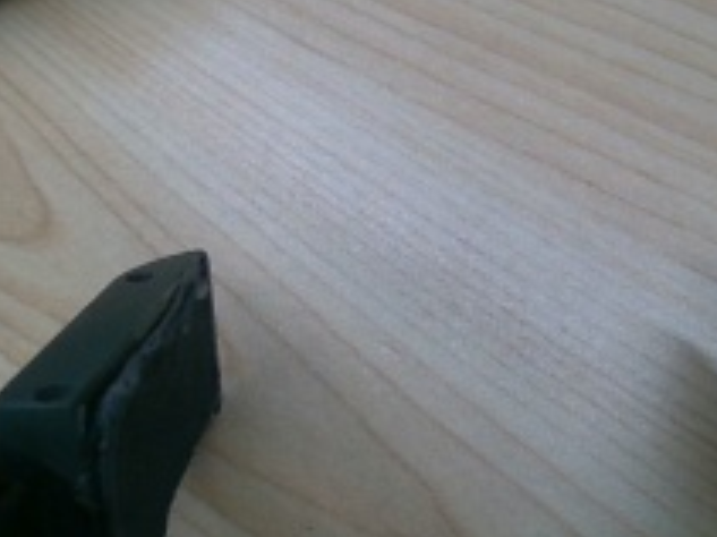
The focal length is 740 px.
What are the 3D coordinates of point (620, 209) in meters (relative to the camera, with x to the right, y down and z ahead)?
(0.043, -0.010, 0.117)

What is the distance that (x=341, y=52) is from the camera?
136 millimetres

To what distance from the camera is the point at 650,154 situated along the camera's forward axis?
0.122 metres

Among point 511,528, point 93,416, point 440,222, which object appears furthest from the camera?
point 440,222

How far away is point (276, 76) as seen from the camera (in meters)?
0.134

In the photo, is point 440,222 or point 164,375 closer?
point 164,375

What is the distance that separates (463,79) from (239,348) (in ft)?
0.204

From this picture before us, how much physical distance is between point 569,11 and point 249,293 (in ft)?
0.267

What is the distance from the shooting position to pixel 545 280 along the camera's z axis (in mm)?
112

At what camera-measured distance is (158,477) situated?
0.073 meters

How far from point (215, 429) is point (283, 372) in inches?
0.48

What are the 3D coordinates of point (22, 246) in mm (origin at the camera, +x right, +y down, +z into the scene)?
(-53, -4, 121)

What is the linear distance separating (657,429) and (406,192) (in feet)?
0.173

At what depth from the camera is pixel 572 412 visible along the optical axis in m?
0.103

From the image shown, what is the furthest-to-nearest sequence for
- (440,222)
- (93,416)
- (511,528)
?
1. (440,222)
2. (511,528)
3. (93,416)

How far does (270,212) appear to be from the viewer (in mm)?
121

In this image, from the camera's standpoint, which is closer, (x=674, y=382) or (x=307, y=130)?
(x=674, y=382)

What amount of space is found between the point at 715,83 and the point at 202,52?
0.094 metres

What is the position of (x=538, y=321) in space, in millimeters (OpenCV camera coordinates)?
(27, 8, 109)

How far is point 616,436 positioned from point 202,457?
57mm

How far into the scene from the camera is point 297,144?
0.127 m

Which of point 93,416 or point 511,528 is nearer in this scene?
point 93,416

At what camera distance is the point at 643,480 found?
9.8 cm
